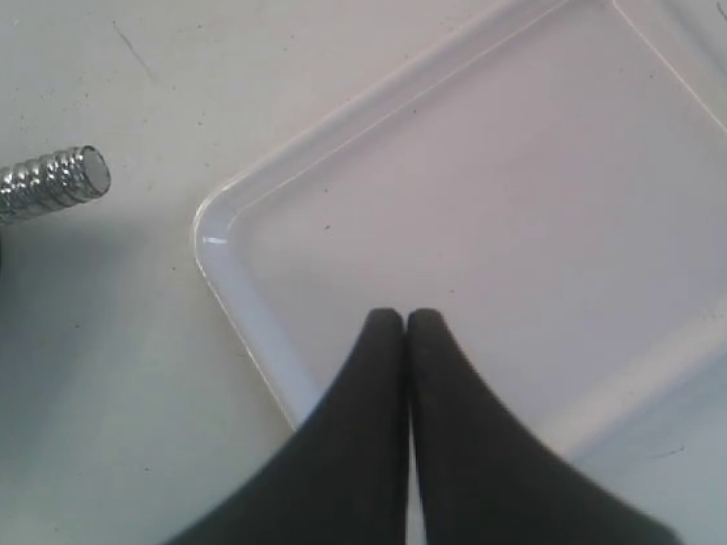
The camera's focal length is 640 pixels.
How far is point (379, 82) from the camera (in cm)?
35.6
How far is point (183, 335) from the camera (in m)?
0.332
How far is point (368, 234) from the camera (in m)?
0.340
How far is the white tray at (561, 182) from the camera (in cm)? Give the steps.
Actual size ≈ 21.3 cm
Edges: (397, 73), (624, 418)
Apparent size = √((624 - 397)² + (418 - 73)²) = 413 px
Distance = focal length · actual size / apparent size = 640 · 21.3 / 413 = 33.0 cm
